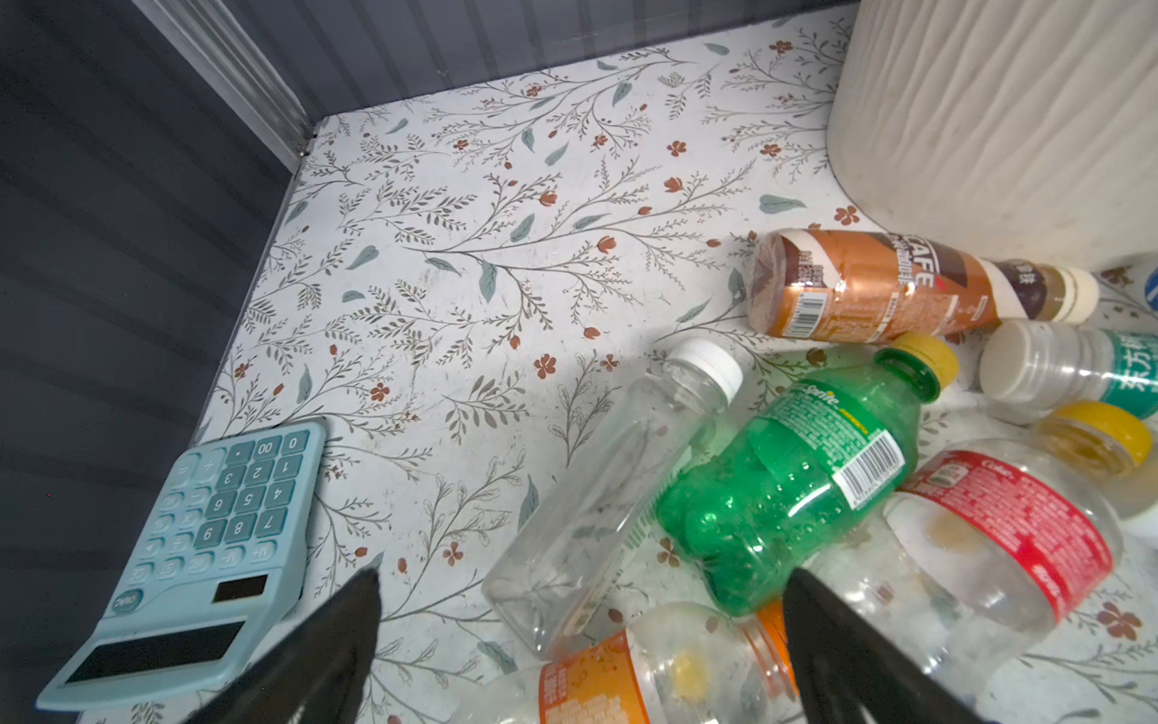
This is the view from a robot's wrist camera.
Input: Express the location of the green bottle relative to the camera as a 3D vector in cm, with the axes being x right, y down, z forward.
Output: (10.4, 3.6, 17.2)
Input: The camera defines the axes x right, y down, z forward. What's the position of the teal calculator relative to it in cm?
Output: (-21.9, 12.2, 24.1)
